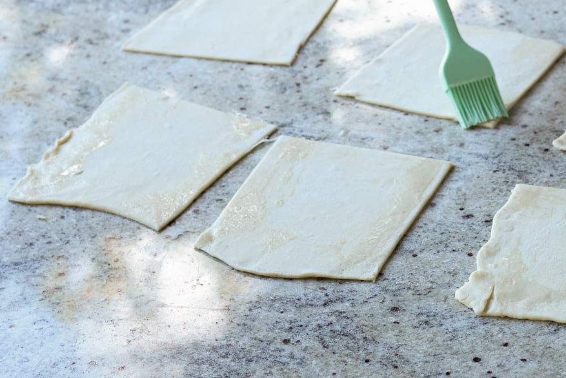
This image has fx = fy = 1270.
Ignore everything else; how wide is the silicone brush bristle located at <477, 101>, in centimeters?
3 cm
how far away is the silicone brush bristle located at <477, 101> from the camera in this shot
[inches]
31 in
